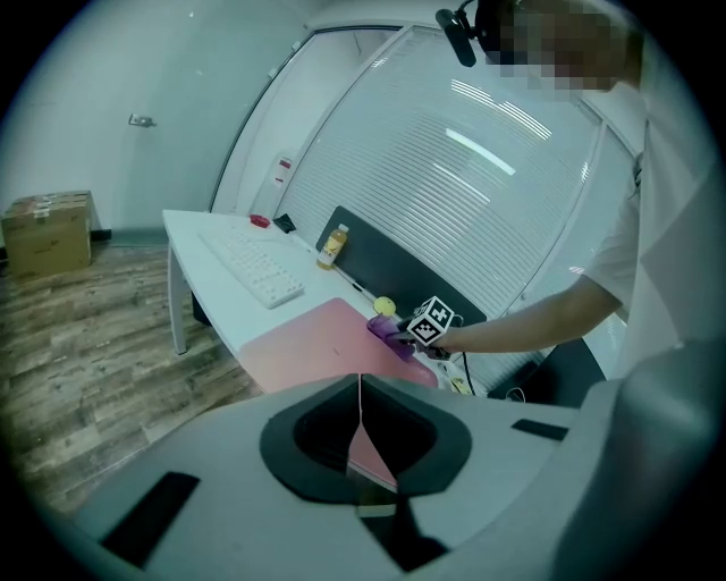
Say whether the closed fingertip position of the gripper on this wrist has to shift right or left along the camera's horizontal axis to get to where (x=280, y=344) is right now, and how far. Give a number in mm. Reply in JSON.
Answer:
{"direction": "left", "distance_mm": 162}

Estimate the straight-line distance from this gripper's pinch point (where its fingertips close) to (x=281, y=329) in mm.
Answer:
288

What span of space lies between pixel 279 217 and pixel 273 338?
2.764 ft

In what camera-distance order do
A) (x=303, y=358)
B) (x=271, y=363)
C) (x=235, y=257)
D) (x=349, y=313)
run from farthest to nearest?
(x=349, y=313) > (x=235, y=257) > (x=303, y=358) > (x=271, y=363)

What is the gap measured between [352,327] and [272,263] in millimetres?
294

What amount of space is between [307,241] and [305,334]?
62.2cm

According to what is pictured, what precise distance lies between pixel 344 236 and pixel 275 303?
1.349ft

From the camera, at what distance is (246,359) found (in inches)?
9.53

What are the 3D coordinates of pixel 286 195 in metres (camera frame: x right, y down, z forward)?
(-0.417, -0.543, 0.858)

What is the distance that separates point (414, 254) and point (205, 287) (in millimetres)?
695

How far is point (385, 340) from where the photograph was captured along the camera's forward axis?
20.15 inches

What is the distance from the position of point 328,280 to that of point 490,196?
28.89 inches

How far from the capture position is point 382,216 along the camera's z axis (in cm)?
70.4

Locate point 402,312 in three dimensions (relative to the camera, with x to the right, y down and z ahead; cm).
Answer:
(18.1, 9.2, 72.2)

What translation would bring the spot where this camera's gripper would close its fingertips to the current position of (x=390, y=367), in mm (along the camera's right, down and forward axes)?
(75, 153, 329)

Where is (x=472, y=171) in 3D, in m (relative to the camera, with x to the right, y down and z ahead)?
(0.454, -0.483, 0.537)

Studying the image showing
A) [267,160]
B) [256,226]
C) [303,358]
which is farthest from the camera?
[267,160]

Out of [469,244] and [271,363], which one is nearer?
[271,363]

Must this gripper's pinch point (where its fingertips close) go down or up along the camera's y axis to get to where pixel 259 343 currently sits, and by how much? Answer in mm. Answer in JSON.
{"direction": "down", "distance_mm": 42}

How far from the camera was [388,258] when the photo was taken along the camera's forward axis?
69.6 centimetres

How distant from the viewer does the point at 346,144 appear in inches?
27.15

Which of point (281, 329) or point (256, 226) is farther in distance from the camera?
point (256, 226)

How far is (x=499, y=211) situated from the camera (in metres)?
0.532

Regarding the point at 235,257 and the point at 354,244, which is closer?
the point at 235,257

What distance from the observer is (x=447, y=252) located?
638 mm

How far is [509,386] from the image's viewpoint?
53.6 centimetres

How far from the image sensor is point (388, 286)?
0.721m
